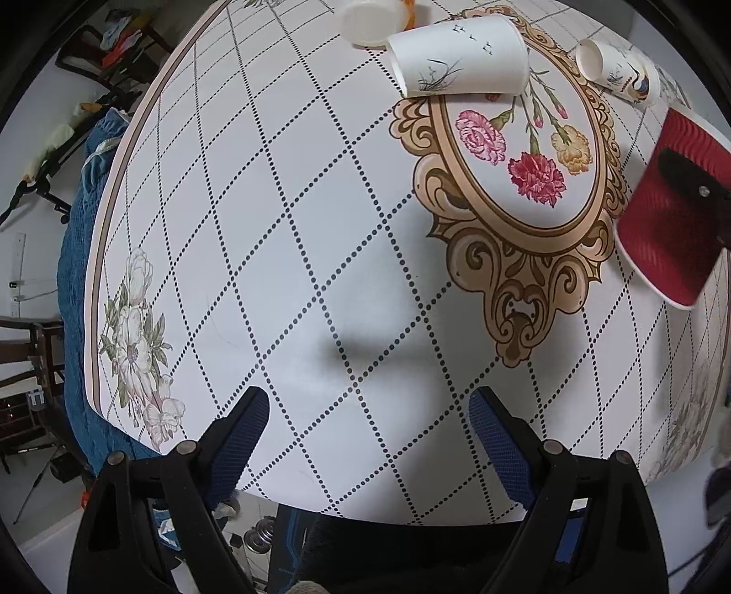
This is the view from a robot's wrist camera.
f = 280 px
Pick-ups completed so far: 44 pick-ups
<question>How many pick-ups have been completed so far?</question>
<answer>So far, 44 pick-ups have been completed.</answer>
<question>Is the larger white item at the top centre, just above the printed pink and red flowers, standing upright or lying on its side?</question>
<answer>It is lying on its side.</answer>
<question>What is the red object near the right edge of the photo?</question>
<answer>It is a red cup with a white rim.</answer>
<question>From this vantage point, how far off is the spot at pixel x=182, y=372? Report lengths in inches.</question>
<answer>Approx. 7.2 in.</answer>
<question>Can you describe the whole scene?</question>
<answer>A gripper with two dark fingers reaches over a rounded table with a white surface, patterned with dotted diagonal lines, flowers and an ornate brown frame. Several cups sit towards the top and right of the view. Chairs and a blue cloth can be seen beyond the table on the left.</answer>
